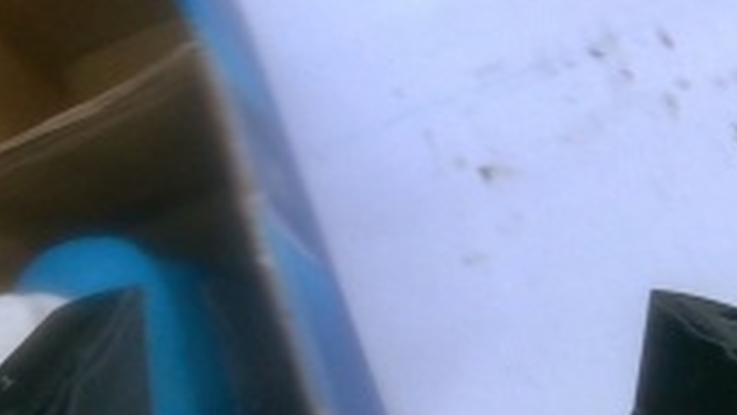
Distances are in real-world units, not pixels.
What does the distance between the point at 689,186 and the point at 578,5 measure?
100 millimetres

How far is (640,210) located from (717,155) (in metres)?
0.043

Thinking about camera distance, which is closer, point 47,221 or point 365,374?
point 47,221

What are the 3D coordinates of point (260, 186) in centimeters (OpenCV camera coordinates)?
(-3.1, -0.6, 21.4)

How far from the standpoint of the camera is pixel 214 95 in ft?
0.695

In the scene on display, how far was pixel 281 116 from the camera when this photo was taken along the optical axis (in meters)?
0.377

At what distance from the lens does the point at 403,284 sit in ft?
1.186

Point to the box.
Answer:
(330, 350)

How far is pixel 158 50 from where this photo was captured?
0.379 meters

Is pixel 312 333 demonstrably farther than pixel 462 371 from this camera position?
No

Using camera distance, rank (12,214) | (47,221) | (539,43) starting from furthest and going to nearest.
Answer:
(539,43), (47,221), (12,214)

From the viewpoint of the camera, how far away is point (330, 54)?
0.381 m

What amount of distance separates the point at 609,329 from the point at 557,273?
35 mm

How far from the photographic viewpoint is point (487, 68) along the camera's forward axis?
0.374 metres

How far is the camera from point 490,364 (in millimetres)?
353

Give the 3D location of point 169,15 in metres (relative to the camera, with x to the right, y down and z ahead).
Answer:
(-0.098, -0.093, 0.376)

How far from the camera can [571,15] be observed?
14.78 inches

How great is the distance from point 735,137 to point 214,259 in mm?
246
